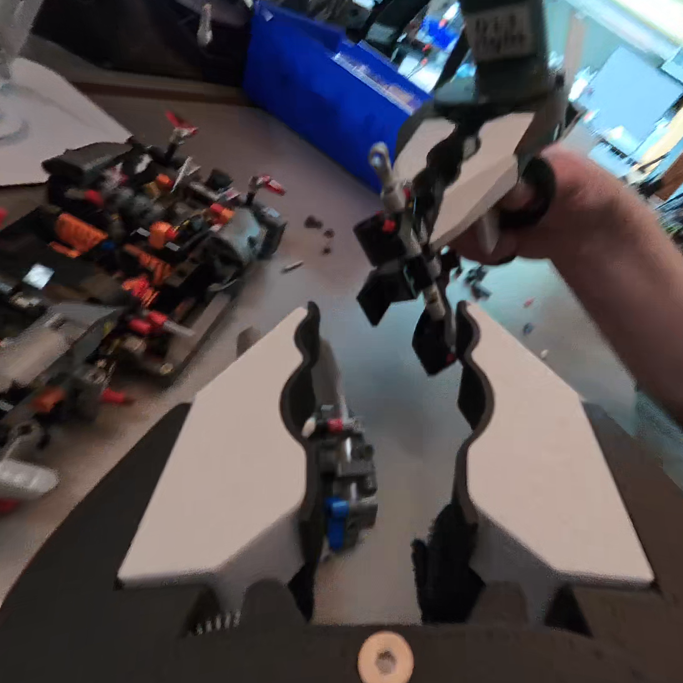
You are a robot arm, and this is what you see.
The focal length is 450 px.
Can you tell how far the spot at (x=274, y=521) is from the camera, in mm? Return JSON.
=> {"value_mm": 69}
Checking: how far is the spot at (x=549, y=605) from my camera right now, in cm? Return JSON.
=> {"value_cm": 5.9}
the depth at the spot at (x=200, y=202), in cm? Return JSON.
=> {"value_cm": 34.8}
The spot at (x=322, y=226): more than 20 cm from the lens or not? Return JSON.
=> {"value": true}
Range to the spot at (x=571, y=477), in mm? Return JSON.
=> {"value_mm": 71}
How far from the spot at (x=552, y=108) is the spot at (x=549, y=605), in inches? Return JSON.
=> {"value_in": 9.8}
